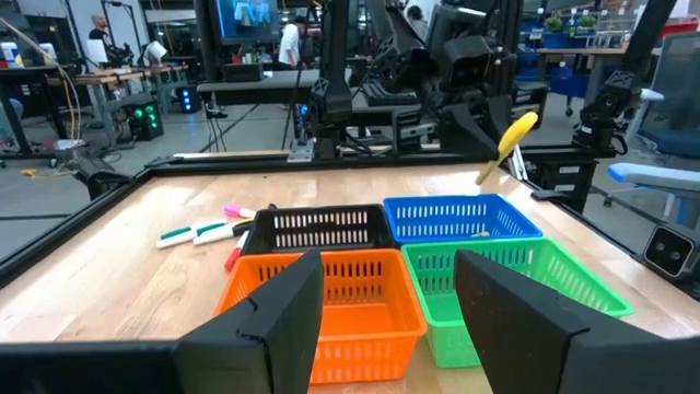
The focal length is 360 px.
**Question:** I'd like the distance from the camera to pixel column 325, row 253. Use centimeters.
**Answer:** Roughly 33.5 cm.

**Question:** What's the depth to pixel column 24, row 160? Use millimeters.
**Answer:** Roughly 3484 mm.

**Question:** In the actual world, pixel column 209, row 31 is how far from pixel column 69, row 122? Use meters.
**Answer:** Roughly 3.632 m.

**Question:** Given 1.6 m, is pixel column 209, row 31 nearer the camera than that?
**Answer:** Yes.

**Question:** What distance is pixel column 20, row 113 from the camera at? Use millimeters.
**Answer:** Roughly 3423 mm.

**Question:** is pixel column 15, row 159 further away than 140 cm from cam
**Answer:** Yes.

